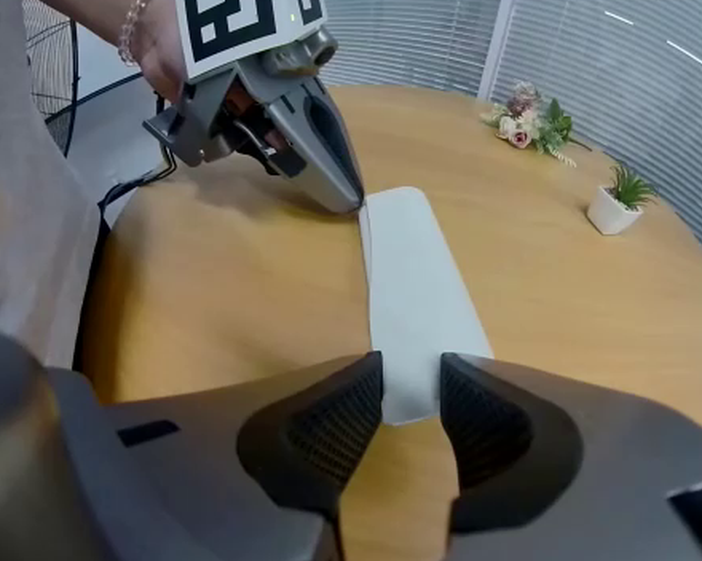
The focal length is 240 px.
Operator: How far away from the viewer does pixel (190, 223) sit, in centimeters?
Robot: 22.3 cm
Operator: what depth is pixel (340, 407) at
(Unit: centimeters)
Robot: 8.3 cm
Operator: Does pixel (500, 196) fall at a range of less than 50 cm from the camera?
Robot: yes
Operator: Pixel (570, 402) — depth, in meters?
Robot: 0.048 m
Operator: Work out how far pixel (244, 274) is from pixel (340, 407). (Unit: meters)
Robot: 0.139 m
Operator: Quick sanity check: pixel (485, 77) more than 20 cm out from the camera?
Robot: yes
